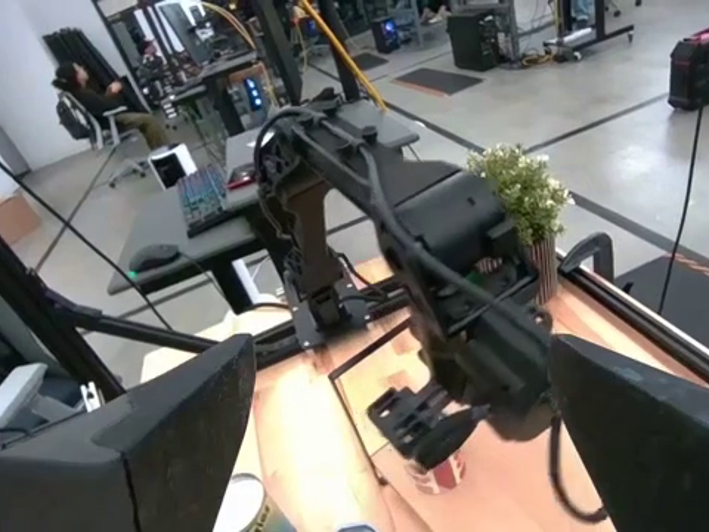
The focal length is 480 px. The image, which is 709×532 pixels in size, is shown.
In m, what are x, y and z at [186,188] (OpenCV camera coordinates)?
(-0.502, -0.232, 1.441)

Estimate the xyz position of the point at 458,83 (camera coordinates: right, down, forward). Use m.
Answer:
(1.137, -1.988, 5.188)

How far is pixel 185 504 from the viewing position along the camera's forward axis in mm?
75

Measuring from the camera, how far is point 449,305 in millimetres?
310

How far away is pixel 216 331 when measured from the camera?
36.46 inches

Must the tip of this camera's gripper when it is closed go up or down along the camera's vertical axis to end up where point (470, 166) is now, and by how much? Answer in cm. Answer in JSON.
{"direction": "up", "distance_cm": 16.3}

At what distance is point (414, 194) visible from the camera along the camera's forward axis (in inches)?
12.29

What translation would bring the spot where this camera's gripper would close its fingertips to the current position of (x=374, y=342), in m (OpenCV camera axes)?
(0.019, 0.101, 0.644)

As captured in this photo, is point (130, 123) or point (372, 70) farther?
point (372, 70)

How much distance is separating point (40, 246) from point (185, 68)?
203.0cm

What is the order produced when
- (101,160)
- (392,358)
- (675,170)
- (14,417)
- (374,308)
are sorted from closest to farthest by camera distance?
(392,358) → (374,308) → (14,417) → (675,170) → (101,160)

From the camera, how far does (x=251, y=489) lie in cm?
49.2

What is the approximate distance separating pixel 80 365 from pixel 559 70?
4.989m

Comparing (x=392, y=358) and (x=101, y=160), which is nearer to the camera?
(x=392, y=358)

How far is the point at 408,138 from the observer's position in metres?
1.102

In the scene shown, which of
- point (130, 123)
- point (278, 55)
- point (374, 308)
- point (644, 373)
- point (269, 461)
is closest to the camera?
point (644, 373)

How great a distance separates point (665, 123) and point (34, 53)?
20.097 ft

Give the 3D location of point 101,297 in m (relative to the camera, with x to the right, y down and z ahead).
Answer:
(-1.629, 0.205, 3.090)

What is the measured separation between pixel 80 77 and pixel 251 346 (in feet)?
18.866

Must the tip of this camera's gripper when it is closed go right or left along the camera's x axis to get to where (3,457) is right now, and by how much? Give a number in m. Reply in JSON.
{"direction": "left", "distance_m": 0.044}

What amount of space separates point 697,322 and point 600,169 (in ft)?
4.622

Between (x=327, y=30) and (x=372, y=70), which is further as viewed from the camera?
(x=372, y=70)

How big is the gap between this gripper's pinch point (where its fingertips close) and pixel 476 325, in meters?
0.217

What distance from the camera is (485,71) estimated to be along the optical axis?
17.218ft

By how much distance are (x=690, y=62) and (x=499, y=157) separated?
10.480ft

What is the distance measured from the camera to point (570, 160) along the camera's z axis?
9.921ft

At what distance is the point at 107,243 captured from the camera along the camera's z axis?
369.5 cm
